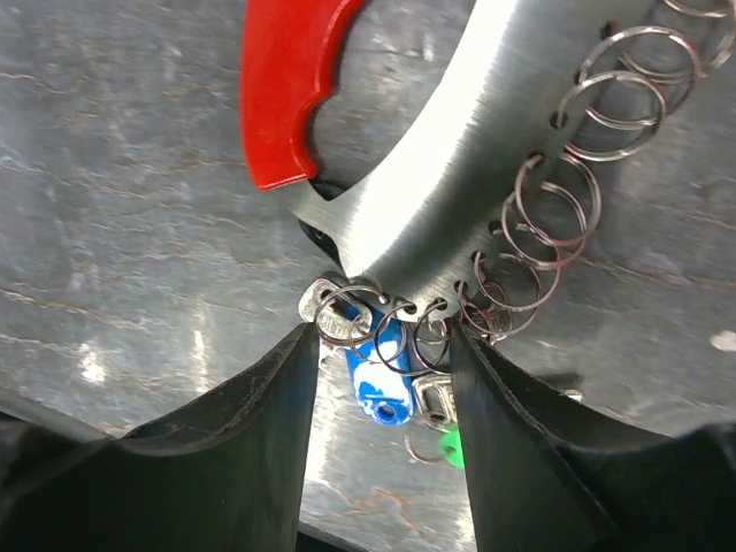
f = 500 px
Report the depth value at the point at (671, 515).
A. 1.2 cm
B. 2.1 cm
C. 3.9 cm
C. 3.9 cm
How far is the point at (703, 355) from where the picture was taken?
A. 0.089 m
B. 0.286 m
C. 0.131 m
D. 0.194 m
C. 0.131 m
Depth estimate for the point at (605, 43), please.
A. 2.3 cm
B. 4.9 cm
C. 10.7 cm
C. 10.7 cm
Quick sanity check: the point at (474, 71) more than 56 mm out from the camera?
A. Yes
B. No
A. Yes
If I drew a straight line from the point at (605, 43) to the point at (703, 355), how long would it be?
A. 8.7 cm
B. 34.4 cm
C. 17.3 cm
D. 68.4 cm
A. 8.7 cm
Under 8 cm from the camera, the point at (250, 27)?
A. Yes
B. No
B. No
